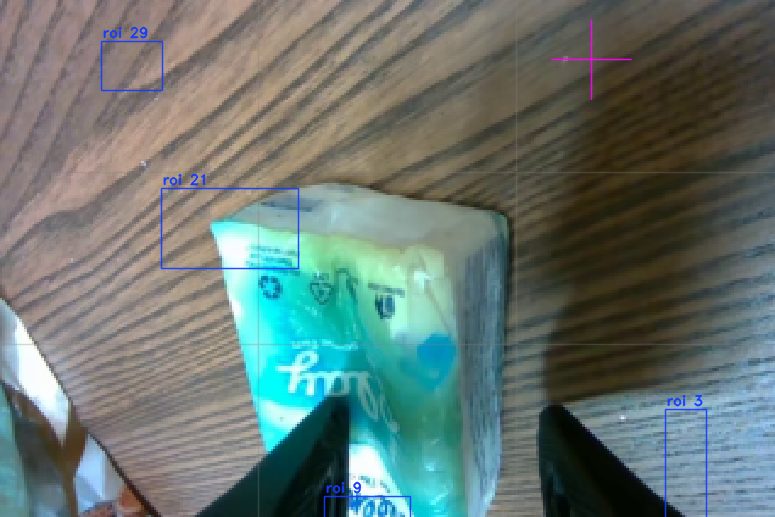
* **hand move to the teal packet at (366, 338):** left 15 millimeters, up 24 millimeters and back 3 millimeters
